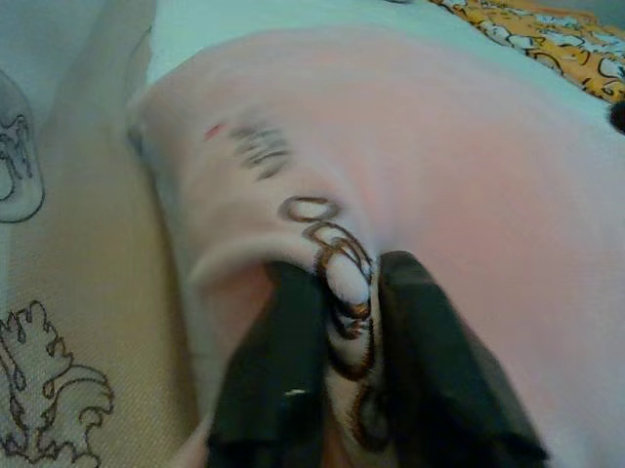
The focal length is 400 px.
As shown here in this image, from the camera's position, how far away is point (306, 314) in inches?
2.68

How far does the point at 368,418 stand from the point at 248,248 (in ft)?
0.138

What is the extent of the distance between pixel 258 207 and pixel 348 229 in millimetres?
24

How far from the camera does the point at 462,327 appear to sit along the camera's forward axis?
67 mm

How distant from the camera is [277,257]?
8.2cm

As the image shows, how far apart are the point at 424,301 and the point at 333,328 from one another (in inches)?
0.66

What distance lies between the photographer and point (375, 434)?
7.3cm

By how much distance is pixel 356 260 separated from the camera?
7.8cm

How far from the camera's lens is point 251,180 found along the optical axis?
4.32 inches

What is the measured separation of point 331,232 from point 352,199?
0.086 ft

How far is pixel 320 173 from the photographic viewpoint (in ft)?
0.356

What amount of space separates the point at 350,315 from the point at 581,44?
113.8 cm

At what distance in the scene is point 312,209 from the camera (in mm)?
92

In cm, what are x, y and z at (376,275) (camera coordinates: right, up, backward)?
(1.2, -0.8, -8.0)

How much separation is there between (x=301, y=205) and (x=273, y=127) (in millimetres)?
54

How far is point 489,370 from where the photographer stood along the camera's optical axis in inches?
2.52

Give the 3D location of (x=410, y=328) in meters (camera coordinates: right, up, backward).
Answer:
(0.016, -0.015, -0.066)

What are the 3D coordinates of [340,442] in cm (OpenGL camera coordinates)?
(0.4, -3.7, -7.1)
